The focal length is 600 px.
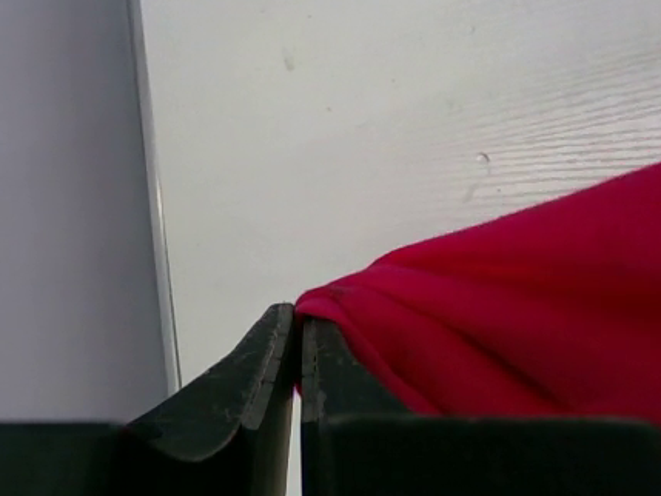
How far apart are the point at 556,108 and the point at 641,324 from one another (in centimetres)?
9.9

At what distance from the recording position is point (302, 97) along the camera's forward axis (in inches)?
11.91

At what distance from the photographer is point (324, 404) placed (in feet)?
0.275

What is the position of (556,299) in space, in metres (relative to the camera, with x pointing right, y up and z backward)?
(0.069, -0.016, -0.184)

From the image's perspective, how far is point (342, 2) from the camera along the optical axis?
0.287m

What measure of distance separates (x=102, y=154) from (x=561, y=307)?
32.0 cm

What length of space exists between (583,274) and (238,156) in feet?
0.659

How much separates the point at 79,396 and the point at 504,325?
29.9 centimetres

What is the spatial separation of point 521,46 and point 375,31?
6.9cm

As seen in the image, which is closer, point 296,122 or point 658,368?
point 658,368

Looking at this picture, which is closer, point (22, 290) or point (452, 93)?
point (452, 93)

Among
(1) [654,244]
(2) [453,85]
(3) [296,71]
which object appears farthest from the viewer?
(3) [296,71]

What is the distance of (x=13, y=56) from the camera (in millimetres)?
353

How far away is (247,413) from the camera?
0.081m

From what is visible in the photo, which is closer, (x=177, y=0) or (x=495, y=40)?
(x=495, y=40)

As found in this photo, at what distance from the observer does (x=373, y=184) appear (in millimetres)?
286

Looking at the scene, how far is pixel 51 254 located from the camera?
36.6 centimetres

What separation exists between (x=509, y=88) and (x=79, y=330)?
0.292 meters

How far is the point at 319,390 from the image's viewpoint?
0.090m

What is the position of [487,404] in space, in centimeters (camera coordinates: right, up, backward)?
(4.2, -4.2, -16.1)

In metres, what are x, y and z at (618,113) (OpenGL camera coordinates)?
(0.110, 0.051, -0.229)

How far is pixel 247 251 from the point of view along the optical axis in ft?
1.080

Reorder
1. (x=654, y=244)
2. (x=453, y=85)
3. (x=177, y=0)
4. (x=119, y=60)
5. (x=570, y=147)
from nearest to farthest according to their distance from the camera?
1. (x=654, y=244)
2. (x=570, y=147)
3. (x=453, y=85)
4. (x=177, y=0)
5. (x=119, y=60)
